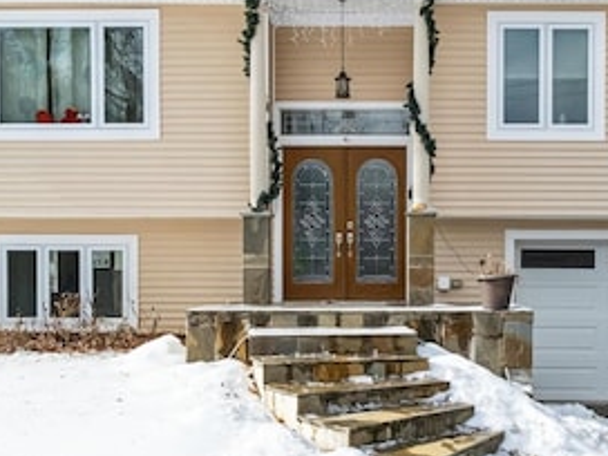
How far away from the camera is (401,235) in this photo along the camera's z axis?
1094 centimetres

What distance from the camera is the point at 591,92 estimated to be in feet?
33.8

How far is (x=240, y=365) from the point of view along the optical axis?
7813 millimetres

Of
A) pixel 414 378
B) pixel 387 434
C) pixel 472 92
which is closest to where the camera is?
pixel 387 434

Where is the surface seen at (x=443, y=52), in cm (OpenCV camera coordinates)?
(172, -215, 1036)

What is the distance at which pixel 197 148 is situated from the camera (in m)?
10.7

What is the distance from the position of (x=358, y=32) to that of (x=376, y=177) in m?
1.93

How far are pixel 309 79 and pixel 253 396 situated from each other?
17.8ft

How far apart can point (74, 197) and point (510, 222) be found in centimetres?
550

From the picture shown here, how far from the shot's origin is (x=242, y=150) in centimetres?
1065

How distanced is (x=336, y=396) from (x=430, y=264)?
137 inches

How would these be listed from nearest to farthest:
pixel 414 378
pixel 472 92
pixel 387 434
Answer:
pixel 387 434 → pixel 414 378 → pixel 472 92

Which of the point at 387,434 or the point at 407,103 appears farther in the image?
the point at 407,103

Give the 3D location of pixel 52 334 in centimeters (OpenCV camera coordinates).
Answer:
(-306, 131, 1074)

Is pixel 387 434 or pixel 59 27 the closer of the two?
pixel 387 434

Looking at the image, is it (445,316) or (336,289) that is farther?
(336,289)

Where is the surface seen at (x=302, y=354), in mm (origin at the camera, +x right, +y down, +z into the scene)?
(-1, 1158, 7782)

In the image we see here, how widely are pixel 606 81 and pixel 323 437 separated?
21.3ft

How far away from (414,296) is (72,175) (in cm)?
445

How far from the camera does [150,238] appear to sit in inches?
444

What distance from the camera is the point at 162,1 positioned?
10.7 meters

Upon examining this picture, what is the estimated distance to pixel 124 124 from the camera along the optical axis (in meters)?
10.7

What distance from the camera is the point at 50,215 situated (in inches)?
425
